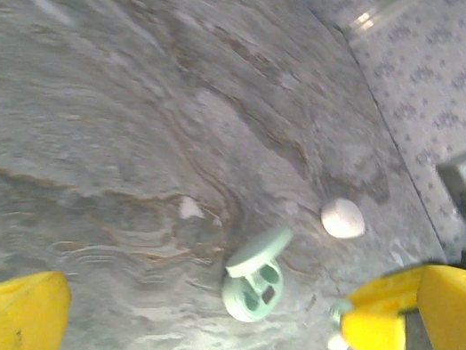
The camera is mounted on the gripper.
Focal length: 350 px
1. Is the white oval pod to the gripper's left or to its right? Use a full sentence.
Aligning the TCP with the white oval pod requires a shift to the right.
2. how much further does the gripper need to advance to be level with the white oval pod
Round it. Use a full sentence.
The forward offset of the white oval pod from the gripper's fingertips along the gripper's axis is 24cm.
